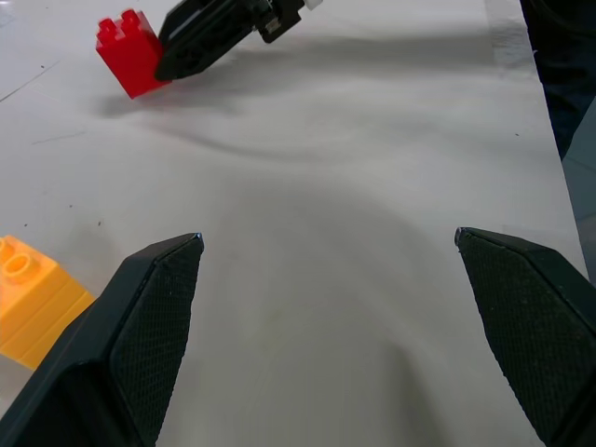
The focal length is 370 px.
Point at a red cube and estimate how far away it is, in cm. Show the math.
Position in the image: (128, 47)
Edge pixels: (109, 66), (157, 38)
Span in the image = √((157 − 109)² + (66 − 38)²) = 56 px
Physical span ≈ 3.6 cm
Depth = focal length × physical span / span in the image = 370 × 3.6 / 56 = 23.8 cm
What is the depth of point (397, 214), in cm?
17.9
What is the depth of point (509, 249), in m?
0.079
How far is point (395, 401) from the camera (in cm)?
12.6
